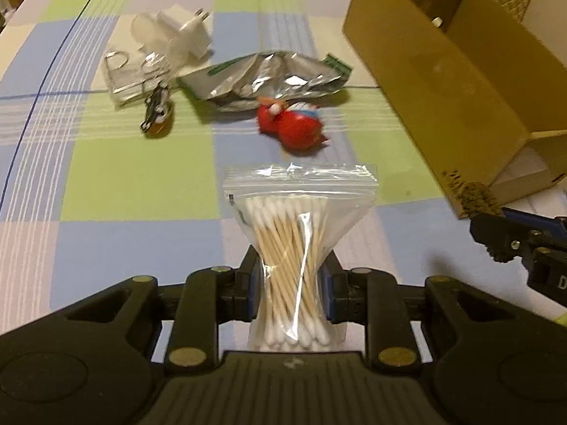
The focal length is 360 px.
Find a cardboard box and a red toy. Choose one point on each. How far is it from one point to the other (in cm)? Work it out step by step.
Cardboard box: pixel (490, 108), depth: about 27.9 cm
Red toy: pixel (295, 123), depth: about 33.4 cm
Gap in the image plane: about 17.1 cm
Depth gap = 33.4 - 27.9 = 5.5 cm
Total distance = sqrt(gap in the image plane^2 + depth gap^2) = sqrt(17.1^2 + 5.5^2) = 18.0 cm
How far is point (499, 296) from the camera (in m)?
0.30
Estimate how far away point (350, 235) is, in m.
0.31
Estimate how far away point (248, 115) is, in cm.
38.1
